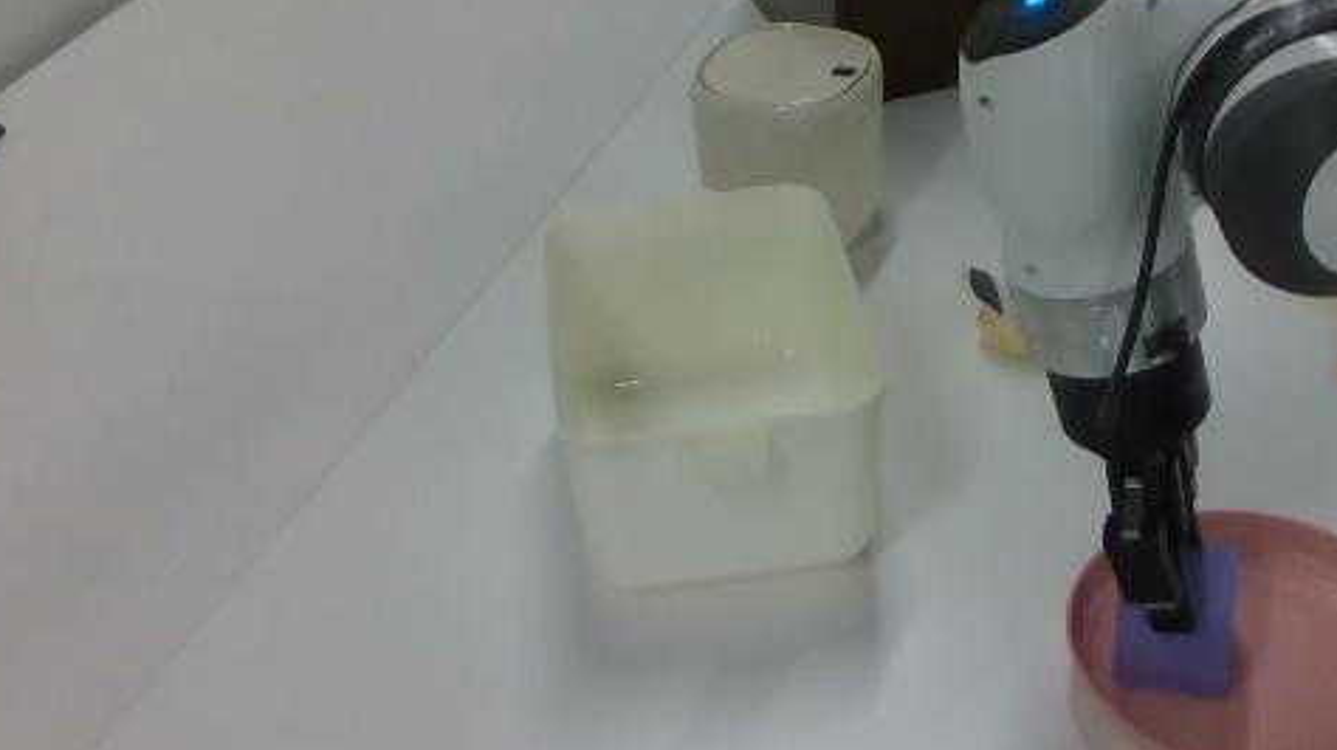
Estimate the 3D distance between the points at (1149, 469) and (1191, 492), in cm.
9.2
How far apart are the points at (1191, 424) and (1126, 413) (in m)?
0.04
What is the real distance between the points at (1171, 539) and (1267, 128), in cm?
26.9
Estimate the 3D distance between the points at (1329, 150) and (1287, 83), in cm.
3.8
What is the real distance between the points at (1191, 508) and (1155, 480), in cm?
9.8
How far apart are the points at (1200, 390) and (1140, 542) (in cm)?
7.8
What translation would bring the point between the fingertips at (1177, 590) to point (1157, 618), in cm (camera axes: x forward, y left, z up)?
-3.7, 2.0, -0.9
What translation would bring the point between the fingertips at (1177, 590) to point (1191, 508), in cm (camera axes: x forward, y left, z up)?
-0.3, -0.7, 4.4
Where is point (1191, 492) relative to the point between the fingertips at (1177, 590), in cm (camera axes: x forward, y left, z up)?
-1.1, -0.5, 5.4
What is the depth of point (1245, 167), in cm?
66.6
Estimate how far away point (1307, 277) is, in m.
0.68
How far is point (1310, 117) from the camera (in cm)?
65.0
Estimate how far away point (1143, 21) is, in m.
0.72
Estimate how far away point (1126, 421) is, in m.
0.81
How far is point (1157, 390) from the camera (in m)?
0.80
